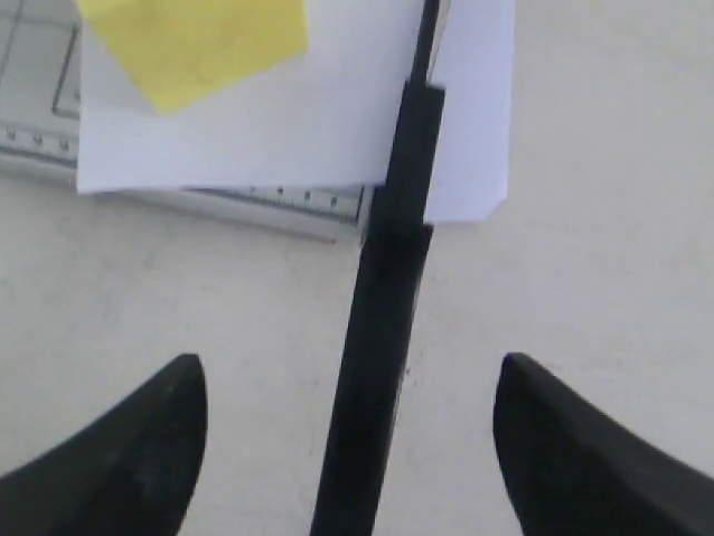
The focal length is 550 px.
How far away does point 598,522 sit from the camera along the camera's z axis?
79mm

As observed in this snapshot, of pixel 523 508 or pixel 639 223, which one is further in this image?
pixel 639 223

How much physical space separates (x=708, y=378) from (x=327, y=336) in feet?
0.520

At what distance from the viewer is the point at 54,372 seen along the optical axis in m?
0.230

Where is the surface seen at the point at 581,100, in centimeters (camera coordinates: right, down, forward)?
(9.9, -7.4, 24.3)

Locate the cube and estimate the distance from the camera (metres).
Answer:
(195,46), 0.178 metres

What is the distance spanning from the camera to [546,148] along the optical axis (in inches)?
9.48

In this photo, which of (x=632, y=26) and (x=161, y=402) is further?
(x=632, y=26)

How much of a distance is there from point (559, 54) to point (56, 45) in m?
0.207

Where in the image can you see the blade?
(385, 337)

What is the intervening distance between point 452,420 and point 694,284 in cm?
11.7

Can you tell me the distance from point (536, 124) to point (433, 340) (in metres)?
0.105

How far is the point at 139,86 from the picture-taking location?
184 millimetres

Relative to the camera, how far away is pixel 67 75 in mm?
204

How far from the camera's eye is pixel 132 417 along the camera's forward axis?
0.089 meters

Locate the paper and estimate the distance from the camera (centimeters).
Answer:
[280,124], 20.3 centimeters

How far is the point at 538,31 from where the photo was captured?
0.246m

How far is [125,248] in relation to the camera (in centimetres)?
23.6

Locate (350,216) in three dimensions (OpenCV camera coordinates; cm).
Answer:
(-0.2, -1.9, 20.1)
